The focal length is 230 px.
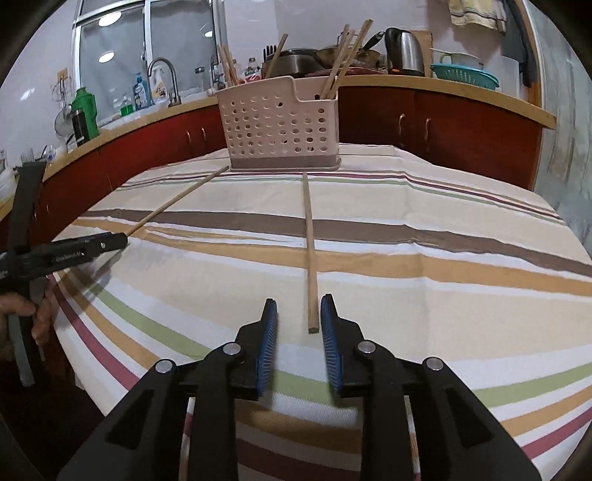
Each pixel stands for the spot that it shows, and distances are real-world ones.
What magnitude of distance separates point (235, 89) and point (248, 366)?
0.345 m

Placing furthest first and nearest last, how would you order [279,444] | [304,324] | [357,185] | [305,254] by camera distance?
[357,185] → [305,254] → [304,324] → [279,444]

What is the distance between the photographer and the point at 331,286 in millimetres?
144

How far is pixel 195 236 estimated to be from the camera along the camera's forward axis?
209 millimetres

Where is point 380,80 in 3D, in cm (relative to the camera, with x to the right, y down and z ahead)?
(24.7, -49.8, 50.0)

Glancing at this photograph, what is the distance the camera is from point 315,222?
20.4 centimetres

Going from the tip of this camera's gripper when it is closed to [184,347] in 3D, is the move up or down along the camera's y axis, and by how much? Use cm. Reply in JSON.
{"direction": "down", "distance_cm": 2.2}

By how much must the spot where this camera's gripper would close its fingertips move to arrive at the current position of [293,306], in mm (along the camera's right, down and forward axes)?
(-3, -2, 5)

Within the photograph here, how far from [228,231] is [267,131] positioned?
0.597 ft

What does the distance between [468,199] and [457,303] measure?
0.609 feet

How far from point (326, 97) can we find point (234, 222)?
0.762 ft

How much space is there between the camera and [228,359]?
0.239 feet

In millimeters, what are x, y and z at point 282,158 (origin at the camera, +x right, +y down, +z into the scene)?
(-22, -136, 322)

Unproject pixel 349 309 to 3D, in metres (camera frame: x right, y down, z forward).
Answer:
(0.031, 0.035, 0.128)

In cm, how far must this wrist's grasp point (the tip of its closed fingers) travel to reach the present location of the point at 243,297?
3.9

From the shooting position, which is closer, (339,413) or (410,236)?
(339,413)

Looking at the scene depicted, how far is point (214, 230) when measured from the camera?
0.214 metres

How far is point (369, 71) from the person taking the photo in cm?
71.2

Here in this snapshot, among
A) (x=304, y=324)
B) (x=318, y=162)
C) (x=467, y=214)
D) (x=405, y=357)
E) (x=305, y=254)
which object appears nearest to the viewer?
(x=405, y=357)

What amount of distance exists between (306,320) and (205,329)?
0.062 m

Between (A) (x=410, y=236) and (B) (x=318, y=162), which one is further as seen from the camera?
(B) (x=318, y=162)

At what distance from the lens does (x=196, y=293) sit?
14.9 cm

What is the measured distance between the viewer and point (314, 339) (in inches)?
4.54

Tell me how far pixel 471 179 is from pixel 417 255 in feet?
0.852

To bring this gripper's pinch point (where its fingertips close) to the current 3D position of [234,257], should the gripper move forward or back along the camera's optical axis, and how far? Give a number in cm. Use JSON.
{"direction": "forward", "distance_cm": 4.8}

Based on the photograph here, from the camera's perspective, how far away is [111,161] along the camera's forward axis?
23.08 inches

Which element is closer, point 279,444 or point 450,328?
point 279,444
